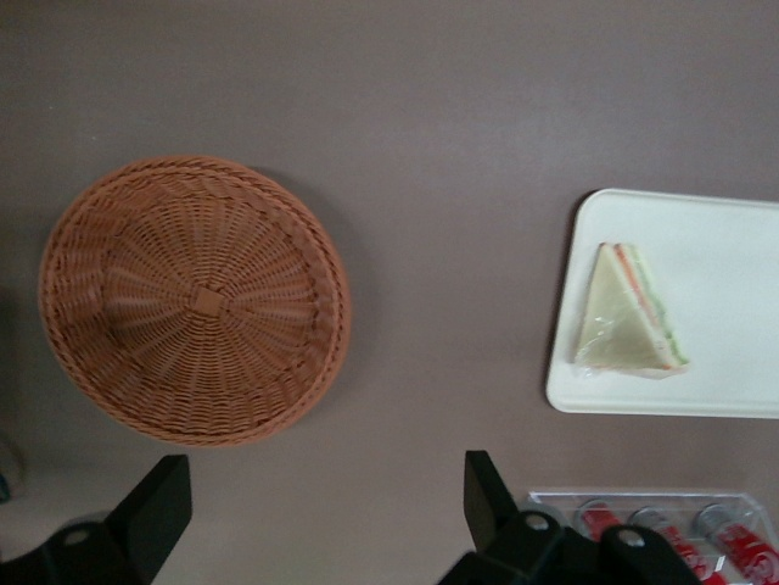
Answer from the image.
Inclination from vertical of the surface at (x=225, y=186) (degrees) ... 30
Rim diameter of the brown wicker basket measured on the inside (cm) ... 28
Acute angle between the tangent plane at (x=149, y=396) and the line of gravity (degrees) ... 36
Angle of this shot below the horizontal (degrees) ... 75
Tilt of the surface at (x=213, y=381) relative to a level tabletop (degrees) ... 7
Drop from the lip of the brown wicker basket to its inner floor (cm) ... 4
